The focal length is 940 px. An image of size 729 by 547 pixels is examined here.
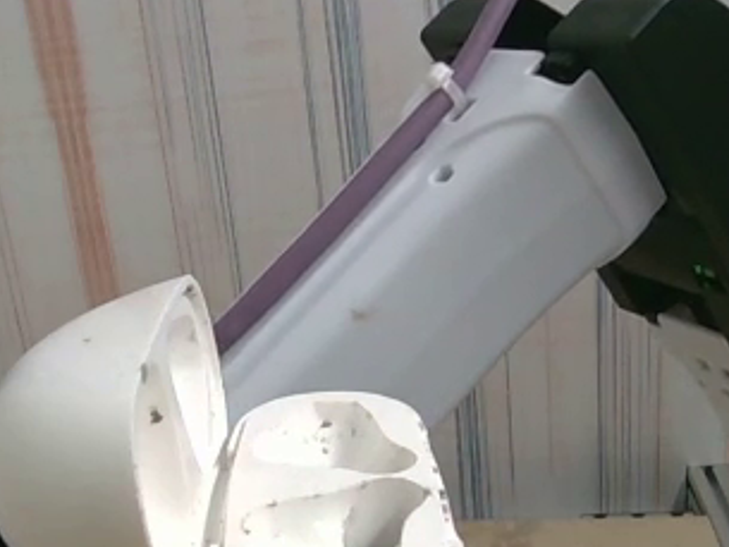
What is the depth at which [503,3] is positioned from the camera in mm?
268

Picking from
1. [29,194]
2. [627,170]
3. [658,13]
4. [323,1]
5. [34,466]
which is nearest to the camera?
[34,466]

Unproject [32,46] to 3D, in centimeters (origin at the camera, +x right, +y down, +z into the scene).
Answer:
(-26.1, -17.8, 73.2)

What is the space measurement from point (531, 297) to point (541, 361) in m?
0.530

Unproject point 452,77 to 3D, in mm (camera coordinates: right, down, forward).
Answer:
(24, -53, 259)

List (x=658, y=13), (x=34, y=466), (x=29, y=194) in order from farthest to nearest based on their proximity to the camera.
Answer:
(x=29, y=194), (x=658, y=13), (x=34, y=466)

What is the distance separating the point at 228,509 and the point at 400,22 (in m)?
0.658

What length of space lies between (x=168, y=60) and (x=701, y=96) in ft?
1.817

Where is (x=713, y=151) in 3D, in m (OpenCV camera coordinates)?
(0.090, -0.031, 0.246)

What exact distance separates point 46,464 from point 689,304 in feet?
0.932

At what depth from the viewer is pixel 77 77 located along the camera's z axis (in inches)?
28.99

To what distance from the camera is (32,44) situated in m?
0.732

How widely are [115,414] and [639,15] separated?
0.193 metres

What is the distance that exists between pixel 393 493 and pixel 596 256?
0.618 feet

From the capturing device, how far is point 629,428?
778 mm

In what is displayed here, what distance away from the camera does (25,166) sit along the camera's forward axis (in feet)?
2.499

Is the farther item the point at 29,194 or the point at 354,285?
the point at 29,194

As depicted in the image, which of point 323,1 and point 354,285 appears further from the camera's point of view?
point 323,1

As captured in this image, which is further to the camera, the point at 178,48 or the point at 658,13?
the point at 178,48

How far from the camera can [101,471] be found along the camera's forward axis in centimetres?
7.1

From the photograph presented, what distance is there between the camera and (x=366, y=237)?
0.786ft

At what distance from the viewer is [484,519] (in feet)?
2.417

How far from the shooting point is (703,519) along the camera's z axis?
711 mm
